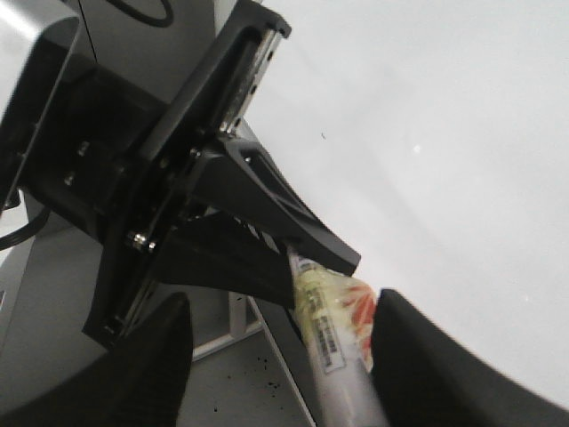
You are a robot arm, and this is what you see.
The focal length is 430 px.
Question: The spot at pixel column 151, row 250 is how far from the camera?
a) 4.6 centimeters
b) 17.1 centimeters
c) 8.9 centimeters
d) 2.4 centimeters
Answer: b

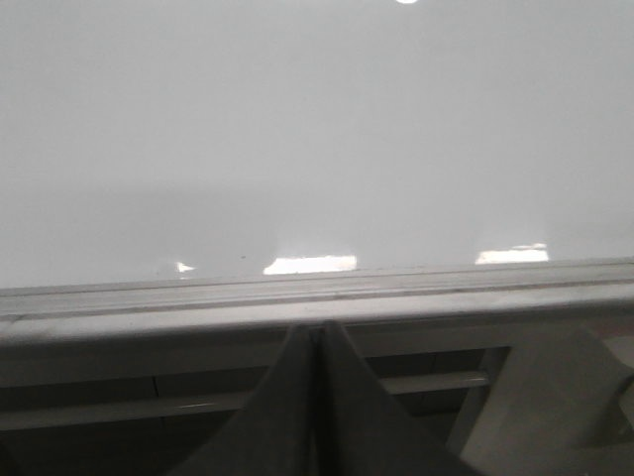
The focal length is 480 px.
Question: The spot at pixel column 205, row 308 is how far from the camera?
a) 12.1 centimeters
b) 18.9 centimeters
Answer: b

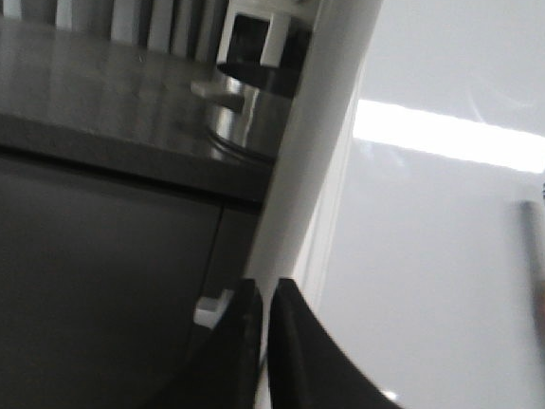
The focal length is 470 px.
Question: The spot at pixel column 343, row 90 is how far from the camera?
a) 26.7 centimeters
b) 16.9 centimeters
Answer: b

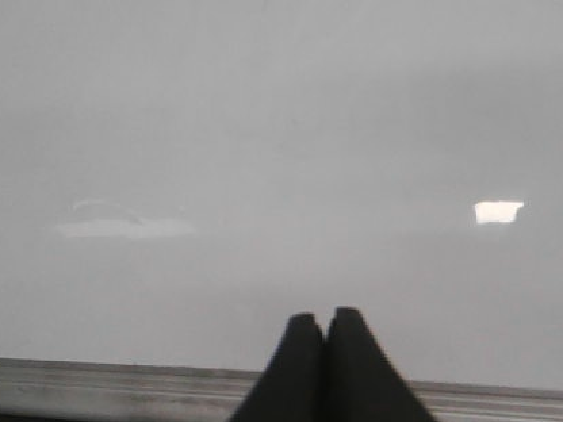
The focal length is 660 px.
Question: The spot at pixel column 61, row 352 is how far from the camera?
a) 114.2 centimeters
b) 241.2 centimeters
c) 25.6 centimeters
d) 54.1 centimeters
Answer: c

